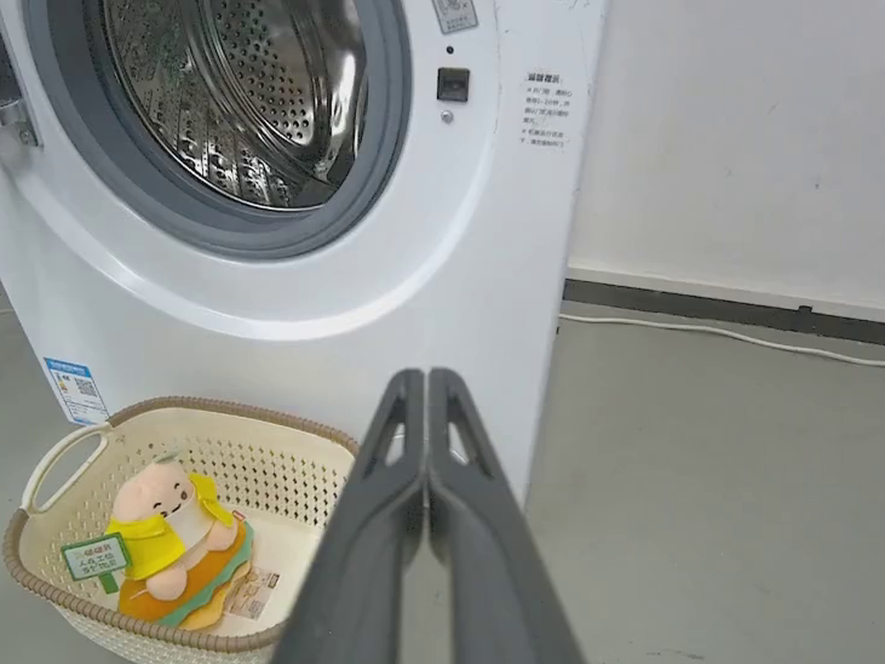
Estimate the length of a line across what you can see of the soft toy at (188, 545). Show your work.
Real size ~ 14.2 cm
Edges: (108, 524), (249, 561)
Size in the image = sqrt((249 - 108)**2 + (561 - 524)**2) = 146 px
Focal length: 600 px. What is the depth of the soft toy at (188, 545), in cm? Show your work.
Depth = focal length * real size / size in the image = 600 * 14.2 / 146 = 58.4 cm
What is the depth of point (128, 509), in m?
0.541
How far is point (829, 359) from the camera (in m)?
0.946
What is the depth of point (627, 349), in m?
0.981
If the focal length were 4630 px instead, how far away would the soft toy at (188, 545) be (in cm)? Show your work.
Depth = focal length * real size / size in the image = 4630 * 14.2 / 146 = 450.3 cm
